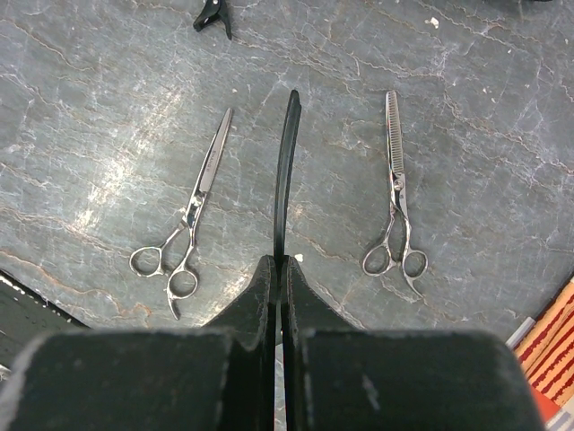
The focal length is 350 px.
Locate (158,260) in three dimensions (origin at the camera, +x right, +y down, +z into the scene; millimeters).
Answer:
(-100, 35, 275)

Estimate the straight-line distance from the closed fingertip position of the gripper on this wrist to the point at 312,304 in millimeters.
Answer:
55

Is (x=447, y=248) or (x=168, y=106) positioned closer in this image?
(x=168, y=106)

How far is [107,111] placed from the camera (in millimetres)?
252

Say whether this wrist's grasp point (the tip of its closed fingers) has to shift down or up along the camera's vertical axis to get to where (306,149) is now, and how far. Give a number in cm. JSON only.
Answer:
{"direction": "up", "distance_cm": 7.2}

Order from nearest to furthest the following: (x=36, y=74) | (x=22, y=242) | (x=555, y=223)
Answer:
1. (x=36, y=74)
2. (x=22, y=242)
3. (x=555, y=223)

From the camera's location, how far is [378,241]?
28.6 centimetres

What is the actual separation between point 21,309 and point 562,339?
460 mm

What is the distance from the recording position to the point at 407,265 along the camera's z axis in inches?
11.45

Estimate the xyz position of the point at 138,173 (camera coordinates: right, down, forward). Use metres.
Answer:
(-0.110, -0.032, 0.262)

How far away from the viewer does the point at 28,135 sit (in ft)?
0.824

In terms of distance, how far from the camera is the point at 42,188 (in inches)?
10.18

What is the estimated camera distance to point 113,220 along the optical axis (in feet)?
0.875

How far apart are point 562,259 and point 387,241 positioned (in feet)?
0.533

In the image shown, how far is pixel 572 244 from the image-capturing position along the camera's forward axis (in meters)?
0.299

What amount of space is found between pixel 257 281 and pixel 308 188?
166 millimetres

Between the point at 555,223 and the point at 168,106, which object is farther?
the point at 555,223

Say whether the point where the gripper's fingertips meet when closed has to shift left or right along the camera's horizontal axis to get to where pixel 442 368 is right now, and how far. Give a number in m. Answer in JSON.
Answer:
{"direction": "right", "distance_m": 0.016}

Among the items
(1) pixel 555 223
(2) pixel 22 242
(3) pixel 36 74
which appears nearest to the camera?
(3) pixel 36 74

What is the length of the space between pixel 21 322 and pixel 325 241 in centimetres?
24.9

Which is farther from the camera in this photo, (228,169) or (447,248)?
(447,248)

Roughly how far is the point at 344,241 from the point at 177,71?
0.180 meters

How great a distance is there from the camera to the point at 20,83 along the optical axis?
24.5 centimetres

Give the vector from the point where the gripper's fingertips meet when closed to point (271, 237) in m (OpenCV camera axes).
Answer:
(-0.009, -0.004, 0.130)

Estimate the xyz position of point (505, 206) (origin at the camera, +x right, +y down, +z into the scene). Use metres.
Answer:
(0.182, -0.009, 0.288)

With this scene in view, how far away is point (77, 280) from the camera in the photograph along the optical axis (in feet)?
0.897

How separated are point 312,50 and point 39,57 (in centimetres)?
19.2
